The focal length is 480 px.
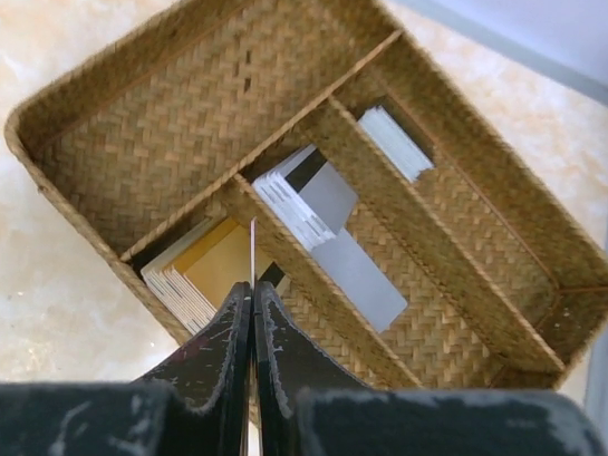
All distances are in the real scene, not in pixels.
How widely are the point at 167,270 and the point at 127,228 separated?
0.069 metres

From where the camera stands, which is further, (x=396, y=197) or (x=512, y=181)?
(x=512, y=181)

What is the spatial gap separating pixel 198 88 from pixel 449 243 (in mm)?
208

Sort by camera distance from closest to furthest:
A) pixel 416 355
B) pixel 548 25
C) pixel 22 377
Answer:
pixel 22 377
pixel 416 355
pixel 548 25

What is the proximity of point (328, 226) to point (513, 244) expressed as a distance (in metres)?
0.195

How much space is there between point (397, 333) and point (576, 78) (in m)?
0.318

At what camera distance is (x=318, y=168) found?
1.140ft

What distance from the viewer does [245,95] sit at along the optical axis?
35.8 centimetres

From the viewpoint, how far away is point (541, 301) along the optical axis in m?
0.412

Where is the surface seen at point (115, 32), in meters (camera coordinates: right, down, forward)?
(-0.137, -0.142, 0.339)

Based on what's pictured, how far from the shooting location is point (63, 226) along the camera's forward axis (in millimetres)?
305

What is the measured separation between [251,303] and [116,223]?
22.2 centimetres

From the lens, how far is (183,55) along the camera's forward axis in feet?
1.121

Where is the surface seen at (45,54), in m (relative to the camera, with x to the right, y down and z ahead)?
(-0.180, -0.121, 0.320)

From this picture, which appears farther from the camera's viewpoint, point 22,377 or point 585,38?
point 585,38

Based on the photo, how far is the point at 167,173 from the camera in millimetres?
331

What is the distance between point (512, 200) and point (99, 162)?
12.32 inches

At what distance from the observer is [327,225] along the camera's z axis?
0.300 meters

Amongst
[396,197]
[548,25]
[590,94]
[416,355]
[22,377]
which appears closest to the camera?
[22,377]

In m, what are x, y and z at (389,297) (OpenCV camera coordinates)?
(0.063, 0.052, 0.368)

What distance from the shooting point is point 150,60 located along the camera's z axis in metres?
0.318

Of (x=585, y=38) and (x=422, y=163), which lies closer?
(x=422, y=163)

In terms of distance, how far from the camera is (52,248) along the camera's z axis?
301 millimetres
